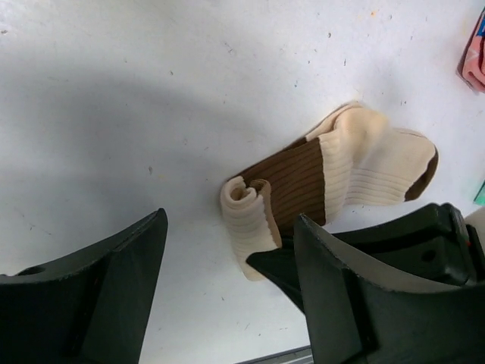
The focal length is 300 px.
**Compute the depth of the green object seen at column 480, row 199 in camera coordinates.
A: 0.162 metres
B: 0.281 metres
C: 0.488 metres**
C

